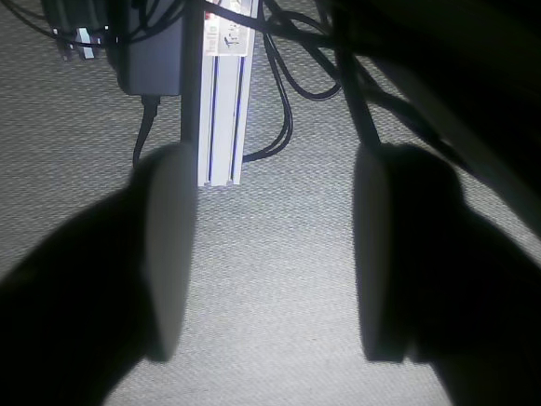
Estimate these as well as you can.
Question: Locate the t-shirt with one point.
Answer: T-shirt not visible

